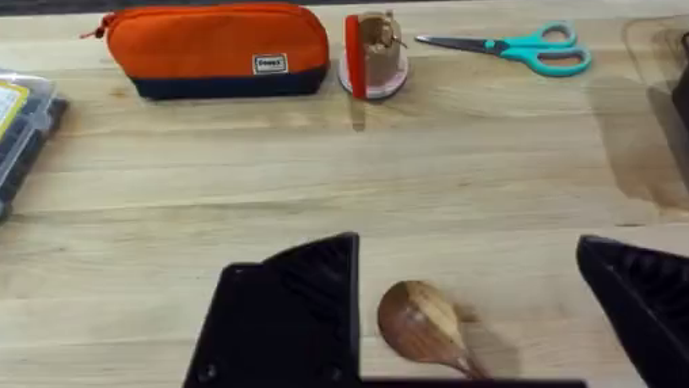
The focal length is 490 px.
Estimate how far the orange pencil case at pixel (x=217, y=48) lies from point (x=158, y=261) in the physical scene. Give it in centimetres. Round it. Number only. 23
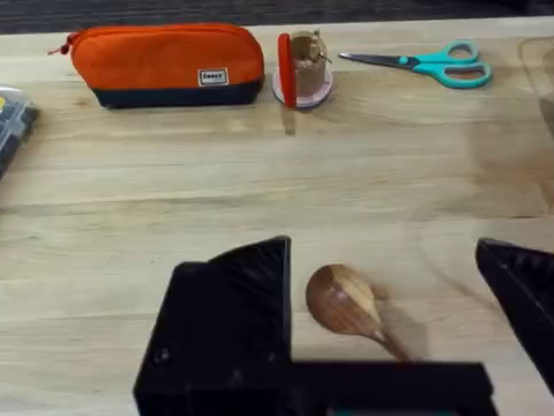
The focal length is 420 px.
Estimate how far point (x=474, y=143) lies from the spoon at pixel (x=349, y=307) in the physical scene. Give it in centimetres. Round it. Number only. 28
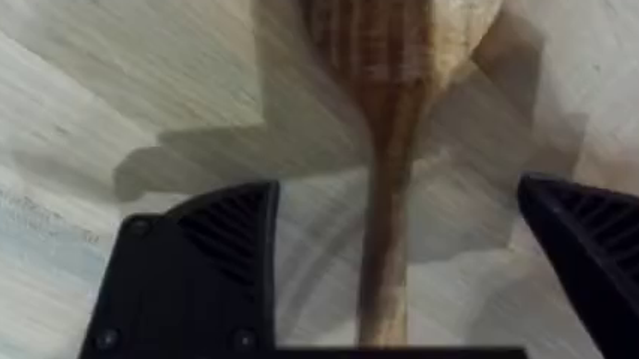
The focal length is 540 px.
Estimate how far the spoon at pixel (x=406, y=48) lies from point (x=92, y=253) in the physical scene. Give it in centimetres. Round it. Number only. 14
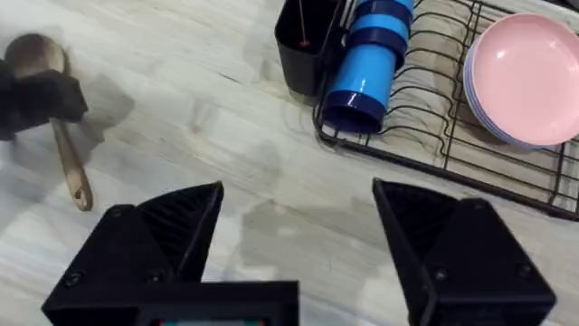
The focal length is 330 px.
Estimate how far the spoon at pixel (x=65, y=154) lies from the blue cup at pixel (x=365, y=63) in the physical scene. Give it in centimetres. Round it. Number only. 39
